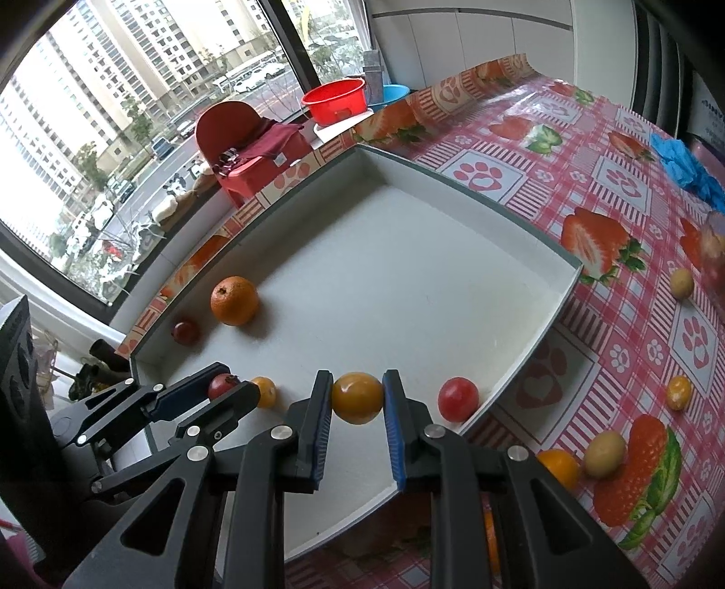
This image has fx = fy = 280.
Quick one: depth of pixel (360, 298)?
19.0cm.
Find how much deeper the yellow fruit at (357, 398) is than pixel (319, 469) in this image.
3.5cm.
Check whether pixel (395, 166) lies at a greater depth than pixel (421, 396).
Yes.
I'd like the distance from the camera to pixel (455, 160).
23.5cm.
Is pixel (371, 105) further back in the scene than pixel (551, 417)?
Yes.
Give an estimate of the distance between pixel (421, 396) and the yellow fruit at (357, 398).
5.6cm.
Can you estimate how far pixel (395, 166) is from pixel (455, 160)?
7.7cm.
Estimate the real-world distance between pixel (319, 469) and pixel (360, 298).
12.9cm.
